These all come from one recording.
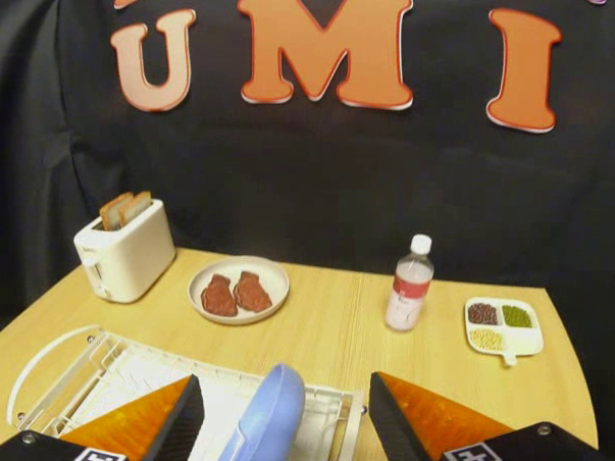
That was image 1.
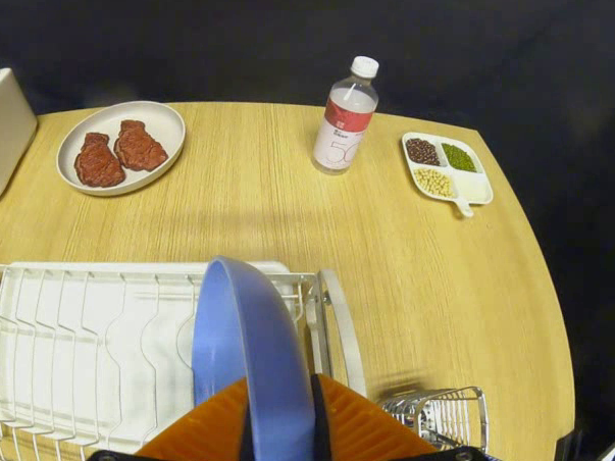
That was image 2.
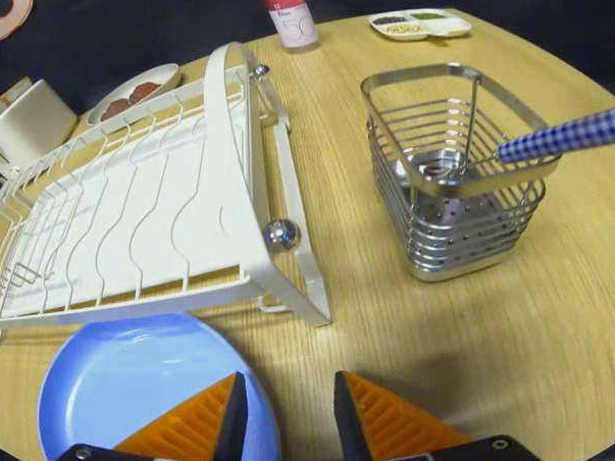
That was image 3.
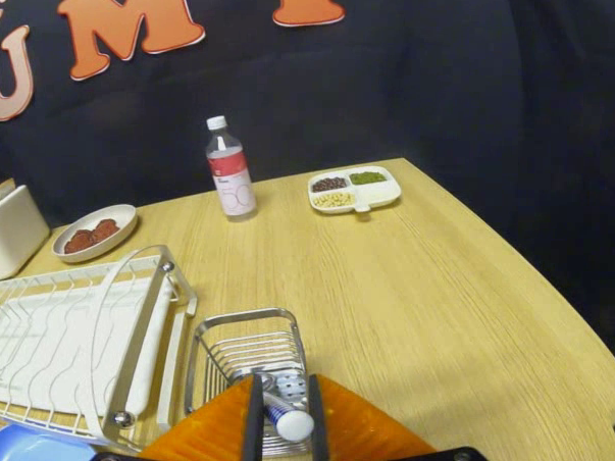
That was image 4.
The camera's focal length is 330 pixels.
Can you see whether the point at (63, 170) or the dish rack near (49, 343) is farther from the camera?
point at (63, 170)
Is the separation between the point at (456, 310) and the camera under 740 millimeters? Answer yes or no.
yes
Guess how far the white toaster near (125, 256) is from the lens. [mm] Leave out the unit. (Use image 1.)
555
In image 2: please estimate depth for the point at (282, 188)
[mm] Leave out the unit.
438
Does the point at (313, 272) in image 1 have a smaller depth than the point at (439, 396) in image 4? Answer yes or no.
no
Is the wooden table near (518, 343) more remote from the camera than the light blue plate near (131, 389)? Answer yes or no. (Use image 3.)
no
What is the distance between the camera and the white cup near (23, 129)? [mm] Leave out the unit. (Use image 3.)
411
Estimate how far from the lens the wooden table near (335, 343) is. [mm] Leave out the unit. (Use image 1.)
517
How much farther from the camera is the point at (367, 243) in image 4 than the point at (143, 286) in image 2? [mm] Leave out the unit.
109
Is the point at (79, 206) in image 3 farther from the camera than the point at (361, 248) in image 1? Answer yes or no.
no
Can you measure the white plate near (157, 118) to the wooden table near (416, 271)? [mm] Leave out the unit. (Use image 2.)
449
